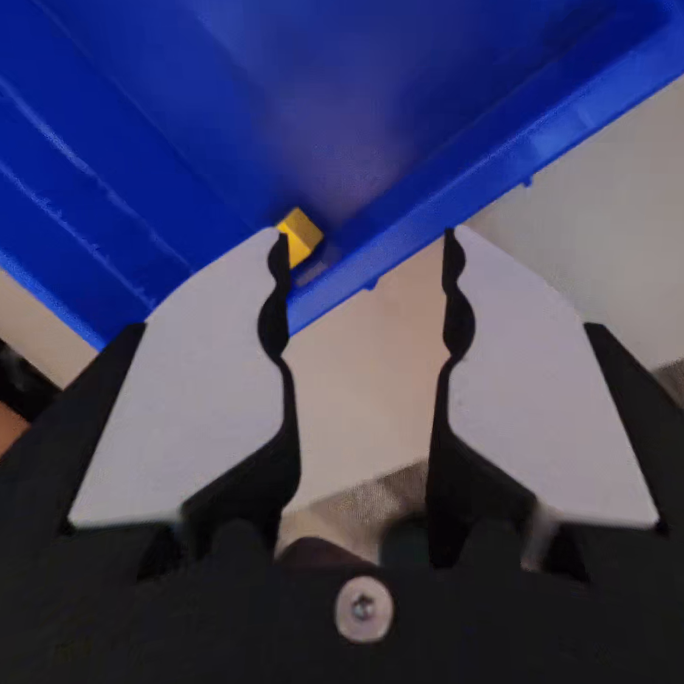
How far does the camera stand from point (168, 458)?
7.3 centimetres

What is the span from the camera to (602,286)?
0.225 metres

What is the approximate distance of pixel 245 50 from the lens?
0.659 feet

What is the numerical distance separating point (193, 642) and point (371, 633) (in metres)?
0.017

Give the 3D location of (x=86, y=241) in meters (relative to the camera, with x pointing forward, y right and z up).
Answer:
(0.193, -0.099, 0.042)

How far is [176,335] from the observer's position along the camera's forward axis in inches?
3.61

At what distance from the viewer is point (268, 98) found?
21.1 cm

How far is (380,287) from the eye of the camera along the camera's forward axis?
258 mm

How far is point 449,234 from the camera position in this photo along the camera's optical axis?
0.116 meters

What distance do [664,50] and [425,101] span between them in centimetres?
9.2

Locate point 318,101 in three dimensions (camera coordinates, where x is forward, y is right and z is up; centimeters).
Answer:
(20.6, -1.1, 10.9)

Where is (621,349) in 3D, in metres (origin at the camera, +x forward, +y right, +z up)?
(0.085, 0.049, 0.000)

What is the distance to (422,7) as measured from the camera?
0.566ft

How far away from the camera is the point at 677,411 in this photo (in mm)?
74
